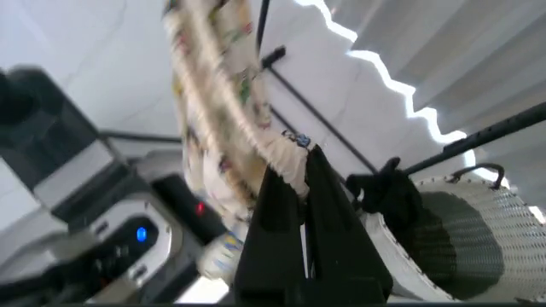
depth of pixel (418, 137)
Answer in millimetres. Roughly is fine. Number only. 1280
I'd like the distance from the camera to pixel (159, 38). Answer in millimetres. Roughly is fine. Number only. 1211
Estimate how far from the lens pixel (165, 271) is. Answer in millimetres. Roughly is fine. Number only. 481
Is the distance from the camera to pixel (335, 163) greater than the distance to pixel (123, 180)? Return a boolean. True
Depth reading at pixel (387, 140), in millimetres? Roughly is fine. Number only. 1254
